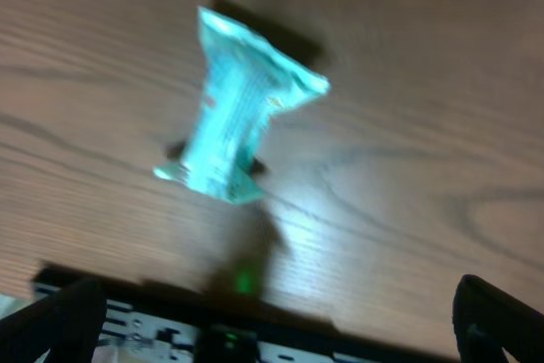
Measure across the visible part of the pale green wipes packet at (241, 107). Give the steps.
Real span: about 10.2 cm
Endpoints: (208, 194), (267, 41)
Span in pixels = sqrt((267 - 208)^2 + (194 - 41)^2) = 164 px
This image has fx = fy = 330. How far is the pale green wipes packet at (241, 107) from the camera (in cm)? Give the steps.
Distance from the camera = focal length * real span / span in pixels = 330 * 10.2 / 164 = 20.5 cm
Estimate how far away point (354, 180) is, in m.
0.249
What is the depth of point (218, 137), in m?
0.198
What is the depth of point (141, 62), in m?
0.227
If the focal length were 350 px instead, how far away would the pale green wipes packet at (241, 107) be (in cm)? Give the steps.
Distance from the camera = focal length * real span / span in pixels = 350 * 10.2 / 164 = 21.8 cm
